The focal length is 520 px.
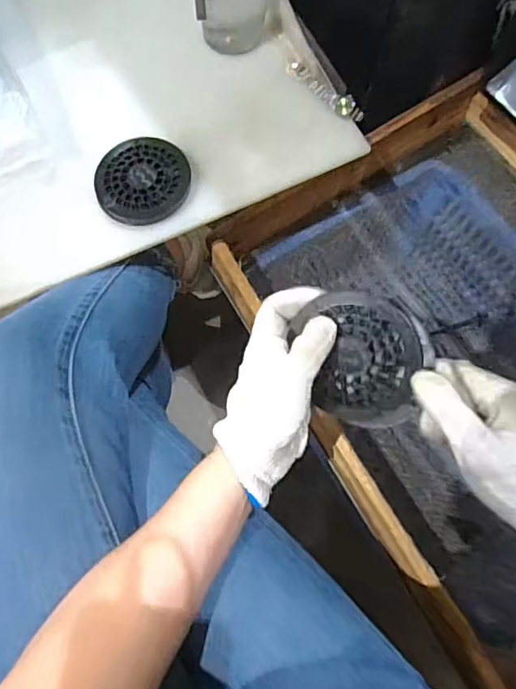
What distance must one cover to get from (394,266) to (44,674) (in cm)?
54.1

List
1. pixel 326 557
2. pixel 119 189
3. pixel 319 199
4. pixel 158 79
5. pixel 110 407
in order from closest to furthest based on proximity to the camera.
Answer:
pixel 110 407 < pixel 119 189 < pixel 158 79 < pixel 319 199 < pixel 326 557

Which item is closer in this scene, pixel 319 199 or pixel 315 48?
pixel 315 48

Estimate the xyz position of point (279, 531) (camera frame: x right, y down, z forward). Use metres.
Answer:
(0.015, 0.147, 0.446)

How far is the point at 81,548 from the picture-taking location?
35.7 centimetres

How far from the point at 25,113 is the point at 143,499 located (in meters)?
0.375

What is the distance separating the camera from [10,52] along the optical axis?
0.540 metres

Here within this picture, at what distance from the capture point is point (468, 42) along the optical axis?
59.4 centimetres

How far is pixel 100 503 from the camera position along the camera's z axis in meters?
0.367

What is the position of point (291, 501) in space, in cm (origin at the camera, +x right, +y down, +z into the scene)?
(4.7, 23.0, 83.0)

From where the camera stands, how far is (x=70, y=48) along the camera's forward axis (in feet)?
1.846

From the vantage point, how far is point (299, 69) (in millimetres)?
555

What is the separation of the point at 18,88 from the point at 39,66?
9.4cm

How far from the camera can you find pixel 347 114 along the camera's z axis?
0.538m

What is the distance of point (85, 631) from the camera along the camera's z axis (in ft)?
1.042

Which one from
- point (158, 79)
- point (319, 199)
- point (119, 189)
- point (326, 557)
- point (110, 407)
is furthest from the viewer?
point (326, 557)

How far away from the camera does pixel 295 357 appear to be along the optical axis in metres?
0.393

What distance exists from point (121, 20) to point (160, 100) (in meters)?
0.145

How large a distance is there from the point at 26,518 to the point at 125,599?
0.080 meters

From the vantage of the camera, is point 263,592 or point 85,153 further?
point 85,153

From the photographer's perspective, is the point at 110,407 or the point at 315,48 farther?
the point at 315,48

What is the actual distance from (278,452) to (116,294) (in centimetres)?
19.3

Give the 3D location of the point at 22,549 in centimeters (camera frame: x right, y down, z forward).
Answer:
(-15.1, 12.9, 34.3)
